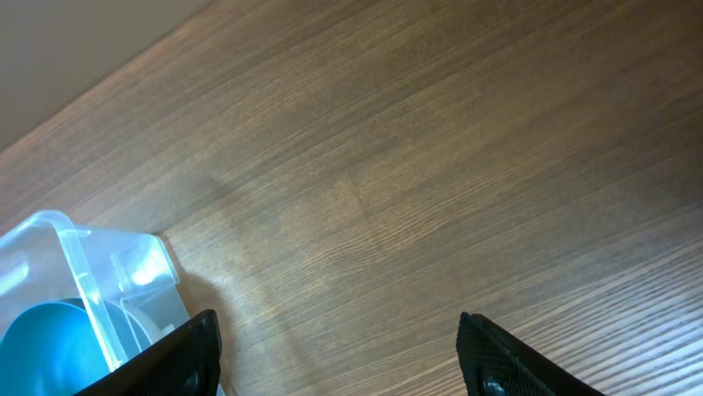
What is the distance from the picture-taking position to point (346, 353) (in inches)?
14.97

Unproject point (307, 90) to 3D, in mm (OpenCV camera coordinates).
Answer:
(-49, -125, 420)

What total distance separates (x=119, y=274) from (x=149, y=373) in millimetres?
350

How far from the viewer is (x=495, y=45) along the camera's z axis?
38.2 cm

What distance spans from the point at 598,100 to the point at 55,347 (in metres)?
0.64

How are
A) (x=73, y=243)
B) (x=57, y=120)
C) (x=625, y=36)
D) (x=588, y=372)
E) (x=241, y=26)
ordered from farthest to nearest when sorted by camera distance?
(x=57, y=120)
(x=241, y=26)
(x=625, y=36)
(x=588, y=372)
(x=73, y=243)

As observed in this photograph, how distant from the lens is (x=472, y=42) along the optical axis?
387 mm

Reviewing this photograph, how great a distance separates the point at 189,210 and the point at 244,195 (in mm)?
75

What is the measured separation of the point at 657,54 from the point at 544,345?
309 millimetres

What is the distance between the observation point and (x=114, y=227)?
17.86 inches

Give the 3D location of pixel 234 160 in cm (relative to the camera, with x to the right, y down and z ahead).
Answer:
(-13.7, -4.4, 43.0)

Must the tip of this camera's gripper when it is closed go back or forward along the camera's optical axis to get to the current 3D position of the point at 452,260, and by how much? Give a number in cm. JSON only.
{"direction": "forward", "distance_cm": 27.4}

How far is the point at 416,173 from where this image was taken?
0.39 m

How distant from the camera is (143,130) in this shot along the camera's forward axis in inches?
18.09

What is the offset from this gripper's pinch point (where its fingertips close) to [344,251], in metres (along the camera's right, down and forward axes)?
(-0.004, 0.025, 0.297)

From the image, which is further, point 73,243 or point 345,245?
point 345,245

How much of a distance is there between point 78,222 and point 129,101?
0.17 metres

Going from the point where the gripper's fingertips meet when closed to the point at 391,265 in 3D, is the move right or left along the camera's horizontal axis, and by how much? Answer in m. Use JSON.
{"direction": "right", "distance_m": 0.046}

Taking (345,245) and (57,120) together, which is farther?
(57,120)

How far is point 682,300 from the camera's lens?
12.81 inches

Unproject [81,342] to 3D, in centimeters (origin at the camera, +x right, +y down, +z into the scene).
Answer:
(-30.3, 16.5, 40.0)

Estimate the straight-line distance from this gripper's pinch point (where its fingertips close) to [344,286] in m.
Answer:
0.30

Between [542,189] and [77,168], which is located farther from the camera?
[77,168]

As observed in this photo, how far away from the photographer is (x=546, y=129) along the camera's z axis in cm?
36.3

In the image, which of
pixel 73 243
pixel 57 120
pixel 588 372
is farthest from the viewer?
pixel 57 120

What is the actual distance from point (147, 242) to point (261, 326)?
0.554 feet

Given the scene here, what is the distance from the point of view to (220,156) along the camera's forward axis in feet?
1.42
